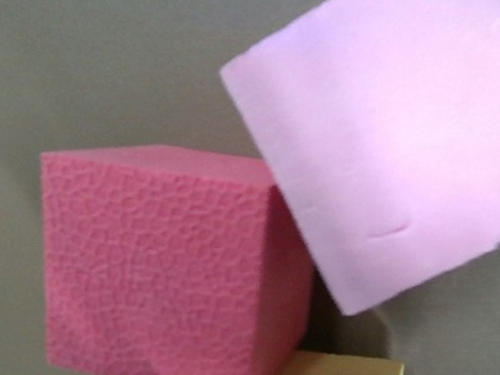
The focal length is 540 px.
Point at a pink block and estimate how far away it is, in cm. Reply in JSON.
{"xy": [179, 264], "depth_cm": 13.1}
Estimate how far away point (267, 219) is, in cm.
12.4
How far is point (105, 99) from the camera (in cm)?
18.6
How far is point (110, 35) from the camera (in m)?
0.179
